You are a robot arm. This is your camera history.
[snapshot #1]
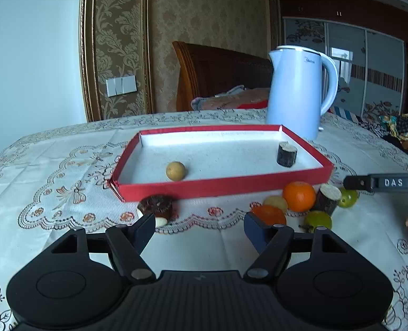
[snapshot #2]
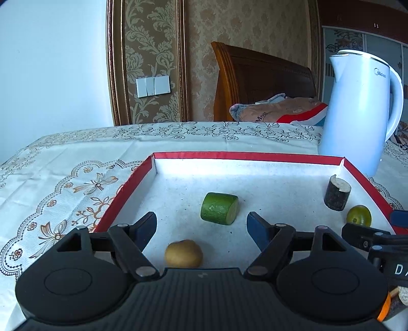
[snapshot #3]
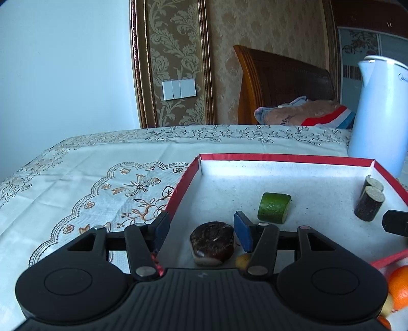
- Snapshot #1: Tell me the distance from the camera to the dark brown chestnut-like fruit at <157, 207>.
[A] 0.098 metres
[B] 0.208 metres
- B
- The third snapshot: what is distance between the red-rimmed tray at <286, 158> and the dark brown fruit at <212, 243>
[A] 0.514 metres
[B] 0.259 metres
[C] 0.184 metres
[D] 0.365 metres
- C
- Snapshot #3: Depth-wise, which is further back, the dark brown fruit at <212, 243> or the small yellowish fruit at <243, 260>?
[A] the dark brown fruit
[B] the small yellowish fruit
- A
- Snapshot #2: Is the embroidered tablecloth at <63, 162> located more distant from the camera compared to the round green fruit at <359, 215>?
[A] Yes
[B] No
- A
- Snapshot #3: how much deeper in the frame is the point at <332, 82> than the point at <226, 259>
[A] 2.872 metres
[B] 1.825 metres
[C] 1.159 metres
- B
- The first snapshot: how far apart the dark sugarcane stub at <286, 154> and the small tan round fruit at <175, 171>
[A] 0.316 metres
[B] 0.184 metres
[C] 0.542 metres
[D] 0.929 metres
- B
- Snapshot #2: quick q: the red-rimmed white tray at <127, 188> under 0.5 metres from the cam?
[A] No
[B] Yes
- B
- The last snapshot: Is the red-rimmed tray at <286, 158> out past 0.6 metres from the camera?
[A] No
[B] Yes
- A
